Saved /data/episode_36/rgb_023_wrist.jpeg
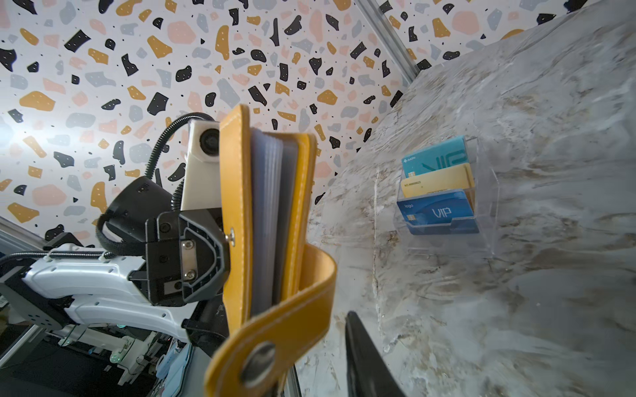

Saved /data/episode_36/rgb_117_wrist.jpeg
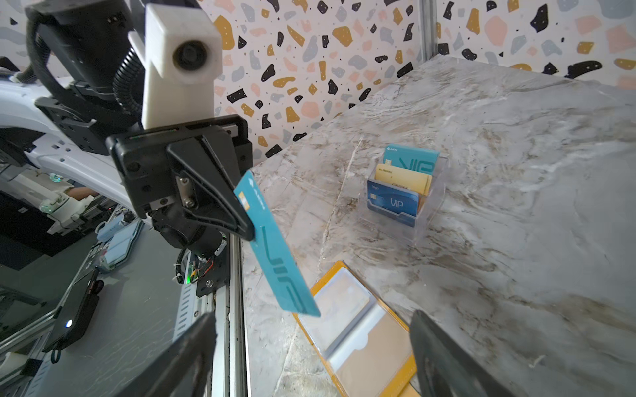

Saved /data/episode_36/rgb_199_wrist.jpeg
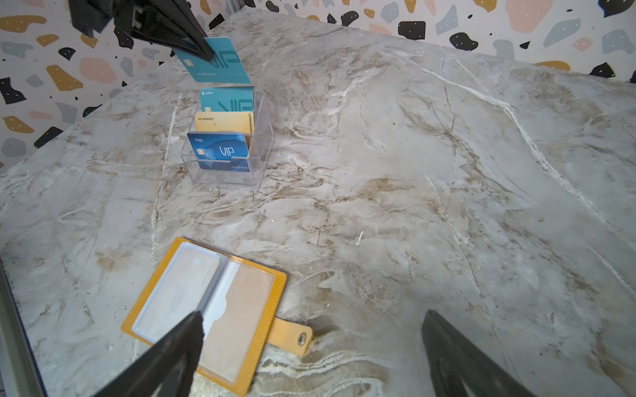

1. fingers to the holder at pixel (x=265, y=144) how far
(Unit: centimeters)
27.7
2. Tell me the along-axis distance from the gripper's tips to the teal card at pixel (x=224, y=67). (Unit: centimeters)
24.3
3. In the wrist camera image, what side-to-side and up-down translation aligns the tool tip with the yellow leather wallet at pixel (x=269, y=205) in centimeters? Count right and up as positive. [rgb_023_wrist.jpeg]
[-1.5, 4.8]
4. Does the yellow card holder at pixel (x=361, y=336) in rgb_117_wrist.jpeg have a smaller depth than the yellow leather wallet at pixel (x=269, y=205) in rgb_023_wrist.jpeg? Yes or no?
No.
